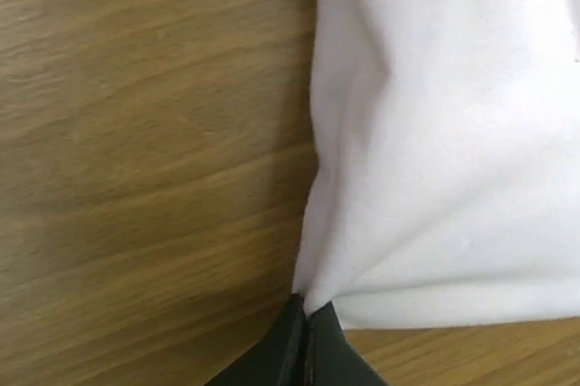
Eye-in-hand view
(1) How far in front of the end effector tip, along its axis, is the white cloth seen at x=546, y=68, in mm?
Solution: 43mm
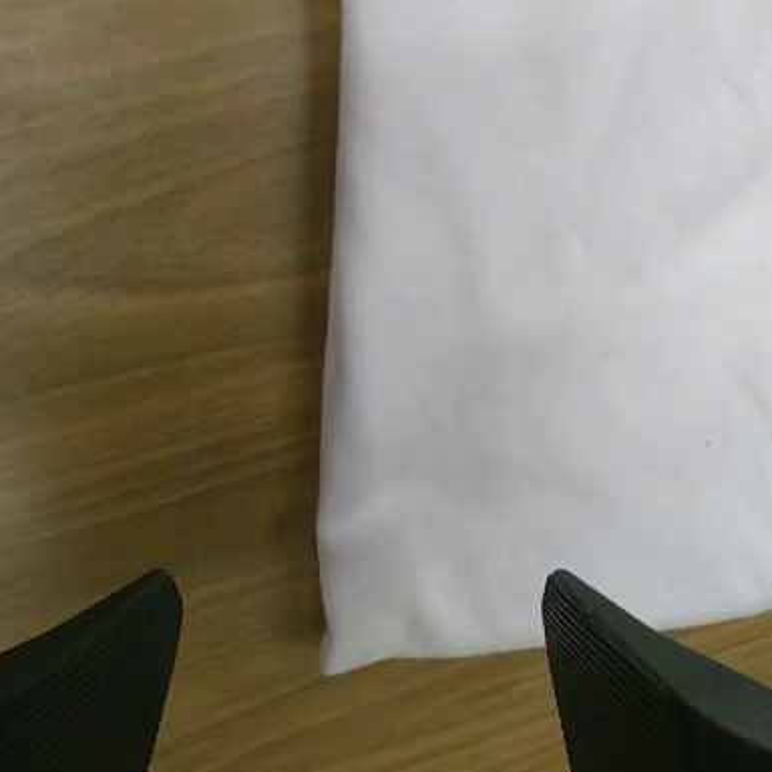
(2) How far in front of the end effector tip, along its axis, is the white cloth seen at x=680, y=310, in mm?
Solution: 69mm
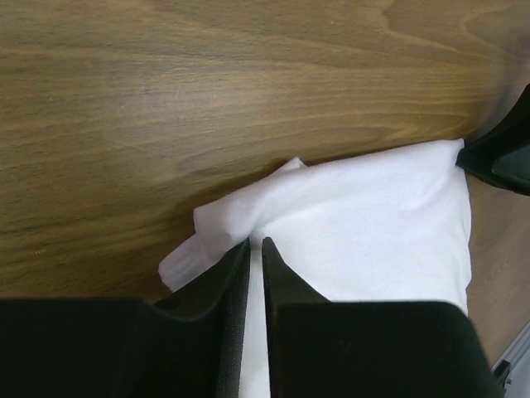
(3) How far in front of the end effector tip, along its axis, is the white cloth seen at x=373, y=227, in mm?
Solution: 41mm
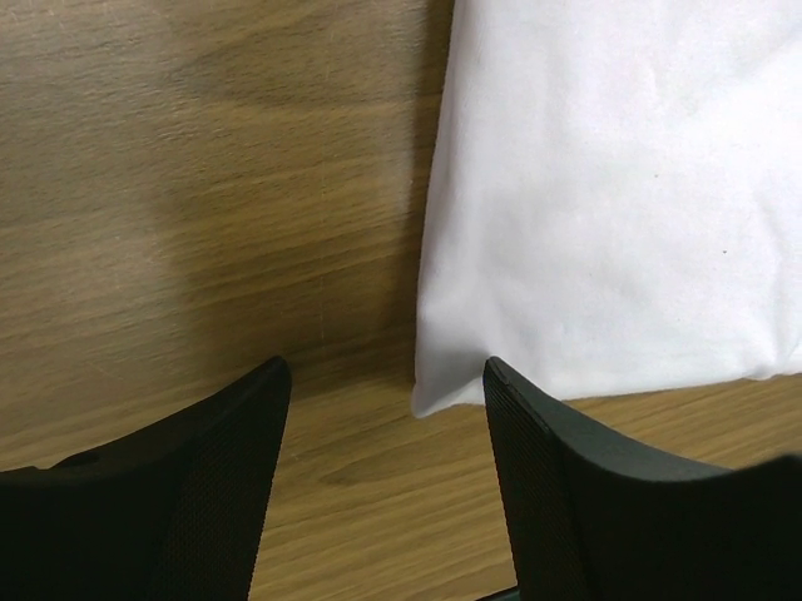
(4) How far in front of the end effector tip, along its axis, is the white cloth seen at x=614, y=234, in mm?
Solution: 34mm
